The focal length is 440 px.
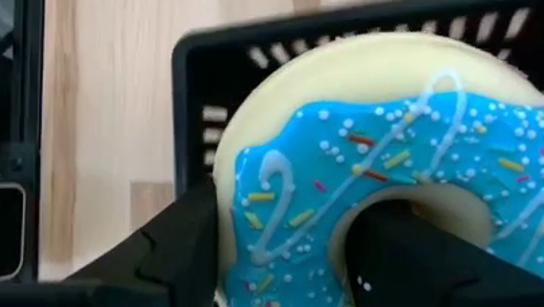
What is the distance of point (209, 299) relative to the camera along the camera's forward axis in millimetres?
87

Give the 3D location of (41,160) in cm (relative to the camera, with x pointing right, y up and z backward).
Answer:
(-11.6, -0.4, -21.1)

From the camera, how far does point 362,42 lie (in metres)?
0.085

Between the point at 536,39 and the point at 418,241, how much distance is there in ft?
0.250

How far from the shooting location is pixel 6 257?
0.192 metres

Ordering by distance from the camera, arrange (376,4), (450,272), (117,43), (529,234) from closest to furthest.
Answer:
(450,272) < (529,234) < (376,4) < (117,43)

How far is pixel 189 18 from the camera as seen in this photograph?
0.184m

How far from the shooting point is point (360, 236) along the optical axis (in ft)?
0.297

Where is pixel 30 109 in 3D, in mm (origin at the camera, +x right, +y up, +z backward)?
(-123, 22, -213)

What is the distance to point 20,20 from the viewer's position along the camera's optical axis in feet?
0.707

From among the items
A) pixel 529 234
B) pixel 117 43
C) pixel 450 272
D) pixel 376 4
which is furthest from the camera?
pixel 117 43

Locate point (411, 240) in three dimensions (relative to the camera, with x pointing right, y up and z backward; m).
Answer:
(0.023, -0.014, -0.075)

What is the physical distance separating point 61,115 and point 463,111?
0.188 meters

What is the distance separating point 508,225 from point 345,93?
4.0 centimetres

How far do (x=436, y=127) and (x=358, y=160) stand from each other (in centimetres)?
1.5

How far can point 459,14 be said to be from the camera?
105mm

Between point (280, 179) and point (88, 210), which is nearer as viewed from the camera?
point (280, 179)

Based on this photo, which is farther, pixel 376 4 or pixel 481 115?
pixel 376 4

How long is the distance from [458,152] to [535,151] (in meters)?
0.014

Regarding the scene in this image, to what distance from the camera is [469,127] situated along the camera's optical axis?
8.0 centimetres

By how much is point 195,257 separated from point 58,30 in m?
0.183

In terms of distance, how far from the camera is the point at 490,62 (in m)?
0.084
